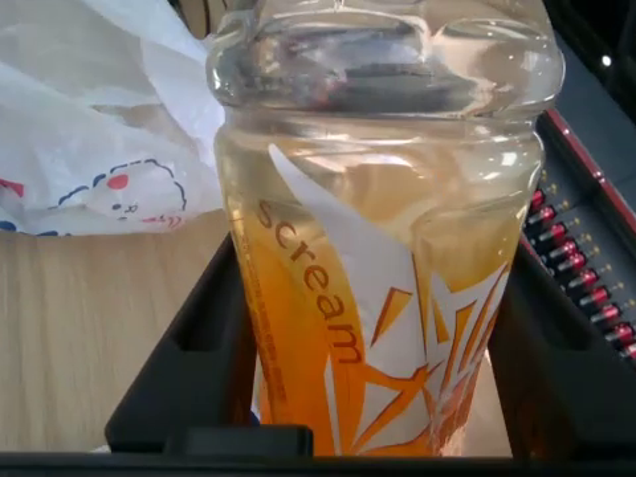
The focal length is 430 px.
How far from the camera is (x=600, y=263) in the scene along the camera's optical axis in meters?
1.724

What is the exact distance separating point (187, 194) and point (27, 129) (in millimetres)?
81

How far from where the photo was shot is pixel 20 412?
0.170 m

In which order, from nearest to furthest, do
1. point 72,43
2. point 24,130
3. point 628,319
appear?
1. point 24,130
2. point 72,43
3. point 628,319

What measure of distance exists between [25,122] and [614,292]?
79.53 inches

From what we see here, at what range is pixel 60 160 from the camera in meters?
0.171

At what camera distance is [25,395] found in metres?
0.175

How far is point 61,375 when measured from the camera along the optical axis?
191 mm

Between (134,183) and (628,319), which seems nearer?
(134,183)

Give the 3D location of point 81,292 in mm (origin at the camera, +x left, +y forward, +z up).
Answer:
(118, 222, -27)

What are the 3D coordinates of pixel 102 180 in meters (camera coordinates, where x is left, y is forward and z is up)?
(0.092, 0.190, 0.025)

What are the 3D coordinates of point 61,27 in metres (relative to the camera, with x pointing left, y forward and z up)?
(0.157, 0.273, 0.130)

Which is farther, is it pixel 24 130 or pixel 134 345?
pixel 134 345

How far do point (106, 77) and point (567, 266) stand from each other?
73.11 inches

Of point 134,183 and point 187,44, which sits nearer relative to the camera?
point 134,183

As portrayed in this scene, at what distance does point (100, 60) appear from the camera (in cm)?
29.1

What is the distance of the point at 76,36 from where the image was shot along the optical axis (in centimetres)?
27.9

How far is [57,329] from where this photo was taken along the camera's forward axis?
20.1 cm

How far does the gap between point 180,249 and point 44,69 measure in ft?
0.445

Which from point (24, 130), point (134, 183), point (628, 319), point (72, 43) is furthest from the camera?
point (628, 319)

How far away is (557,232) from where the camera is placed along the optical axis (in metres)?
1.750

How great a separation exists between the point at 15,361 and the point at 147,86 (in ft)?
0.673

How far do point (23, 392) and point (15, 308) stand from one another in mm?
37
